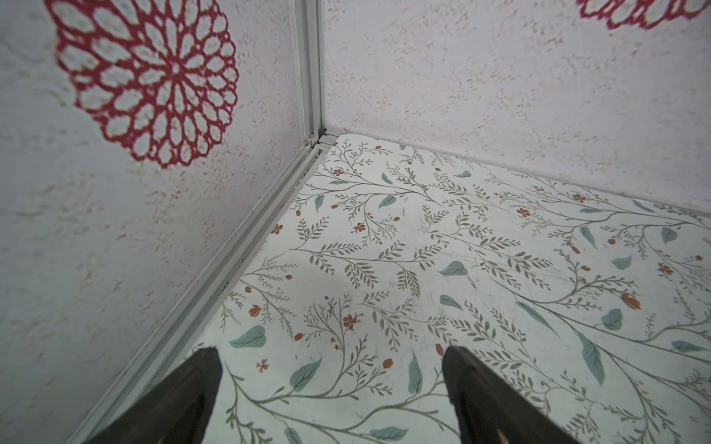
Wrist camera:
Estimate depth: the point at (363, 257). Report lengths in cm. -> 28.0 cm
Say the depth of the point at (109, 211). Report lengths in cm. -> 22.2 cm
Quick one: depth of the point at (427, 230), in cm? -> 30.3 cm
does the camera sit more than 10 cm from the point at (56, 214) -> yes
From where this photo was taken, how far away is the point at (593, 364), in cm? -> 21.5 cm
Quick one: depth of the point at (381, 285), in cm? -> 26.0 cm
